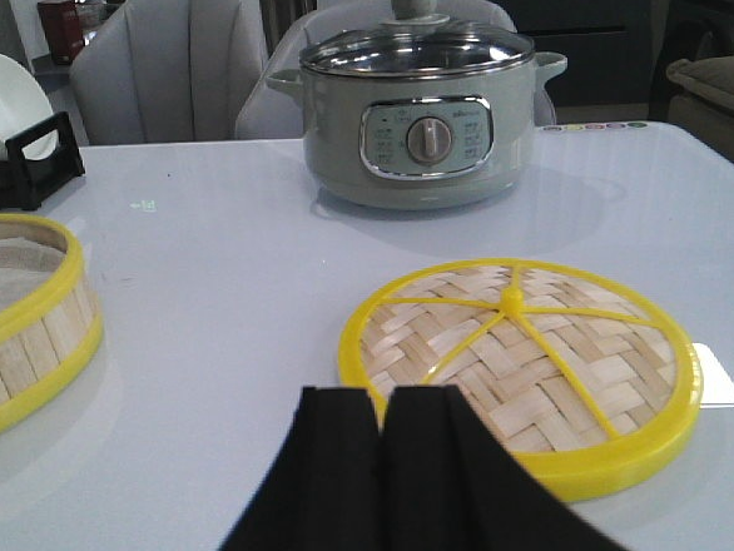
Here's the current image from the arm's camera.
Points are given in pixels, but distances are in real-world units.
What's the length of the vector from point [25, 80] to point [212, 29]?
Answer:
Approximately 82.5 cm.
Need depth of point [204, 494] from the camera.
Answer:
Approximately 32.4 cm.
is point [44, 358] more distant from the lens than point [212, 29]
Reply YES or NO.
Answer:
NO.
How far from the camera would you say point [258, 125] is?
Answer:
Approximately 93.9 cm.
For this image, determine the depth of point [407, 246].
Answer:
Approximately 56.1 cm.
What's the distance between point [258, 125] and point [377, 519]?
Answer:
Approximately 91.1 cm.
